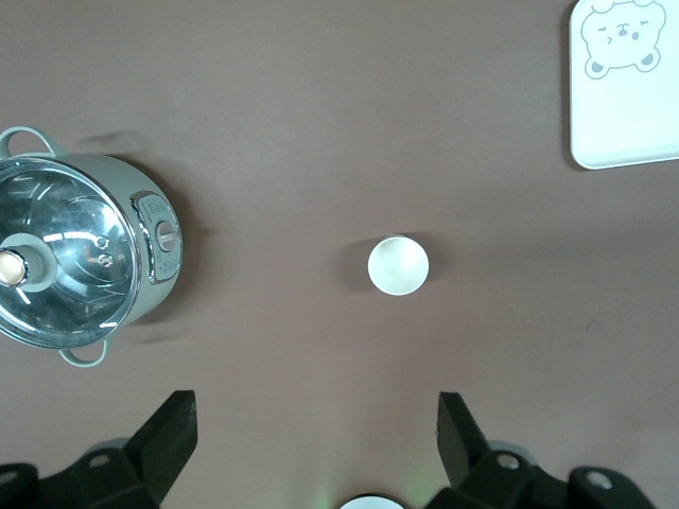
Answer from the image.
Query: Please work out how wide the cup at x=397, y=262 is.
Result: ~7.6 centimeters
